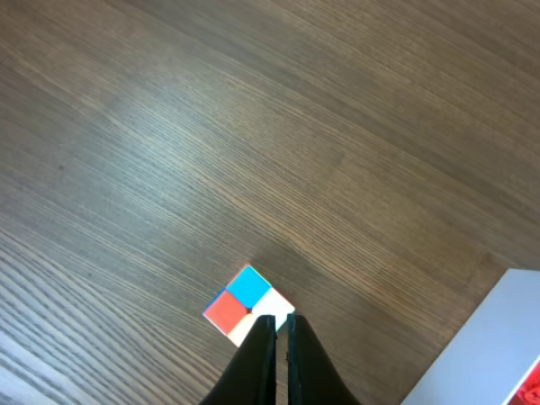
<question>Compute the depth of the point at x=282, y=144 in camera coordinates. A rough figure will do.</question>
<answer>roughly 34 cm</answer>
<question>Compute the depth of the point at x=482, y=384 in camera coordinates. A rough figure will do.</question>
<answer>roughly 25 cm</answer>
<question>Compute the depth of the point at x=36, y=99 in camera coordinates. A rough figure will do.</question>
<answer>roughly 33 cm</answer>
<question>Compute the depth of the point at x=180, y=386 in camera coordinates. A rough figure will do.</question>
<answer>roughly 31 cm</answer>
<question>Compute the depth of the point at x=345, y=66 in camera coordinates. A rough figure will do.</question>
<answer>roughly 35 cm</answer>
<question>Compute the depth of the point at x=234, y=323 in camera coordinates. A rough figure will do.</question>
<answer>roughly 27 cm</answer>
